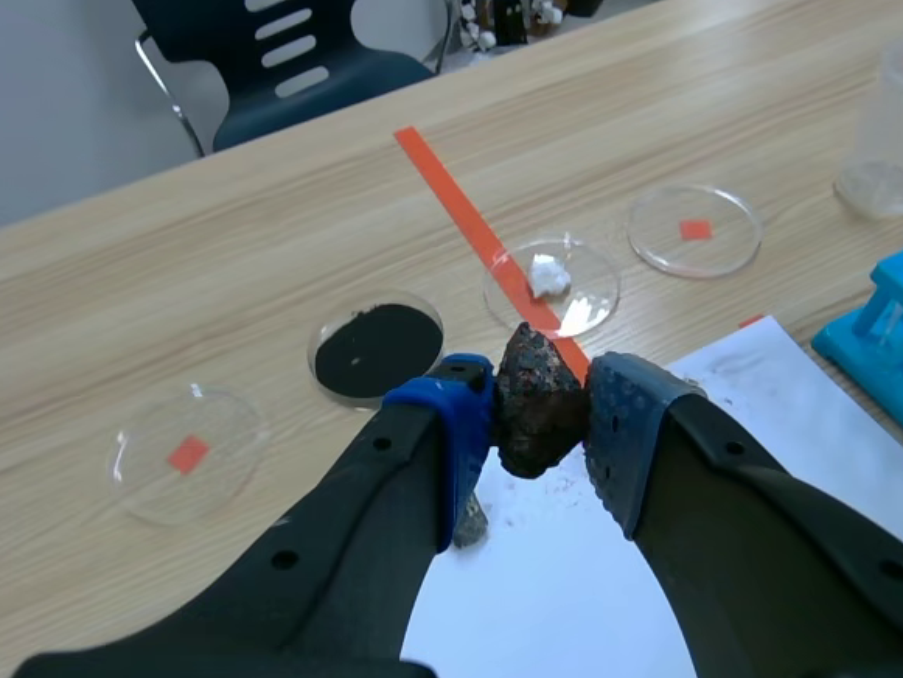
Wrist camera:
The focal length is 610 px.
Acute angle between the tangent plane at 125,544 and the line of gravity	90 deg
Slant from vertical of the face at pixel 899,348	87 deg
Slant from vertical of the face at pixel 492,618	90 deg
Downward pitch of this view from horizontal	51 deg
